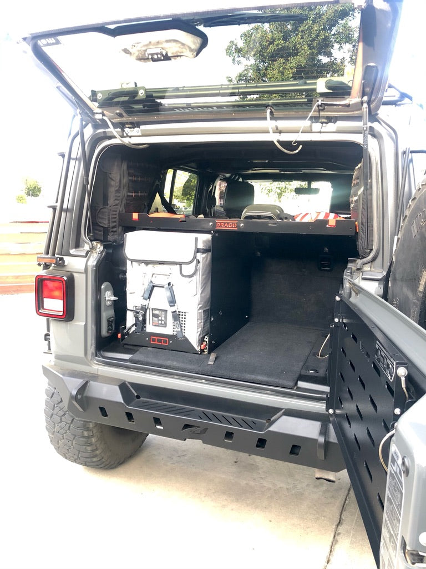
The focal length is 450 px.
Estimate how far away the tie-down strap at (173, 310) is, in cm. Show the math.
Endpoints: (150, 279), (182, 338)
True span ≈ 40.4 cm
Apparent span = √((182 - 150)² + (338 - 279)²) = 67 px
Depth = focal length × true span / apparent span = 450 × 40.4 / 67 = 271.3 cm
